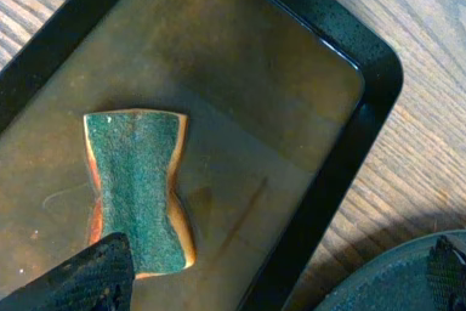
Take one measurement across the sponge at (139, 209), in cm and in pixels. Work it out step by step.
Actual size ≈ 8.7 cm
Endpoints: (133, 109), (144, 276)
Apparent size = sqrt((144 - 133)^2 + (276 - 109)^2) = 167 px
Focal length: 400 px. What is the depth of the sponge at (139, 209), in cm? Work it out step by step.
Distance = focal length * actual size / apparent size = 400 * 8.7 / 167 = 20.8 cm
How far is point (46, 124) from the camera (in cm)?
22.2
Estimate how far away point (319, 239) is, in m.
0.231
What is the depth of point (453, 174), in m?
0.322
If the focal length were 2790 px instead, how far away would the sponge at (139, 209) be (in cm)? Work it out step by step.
Distance = focal length * actual size / apparent size = 2790 * 8.7 / 167 = 145.3 cm
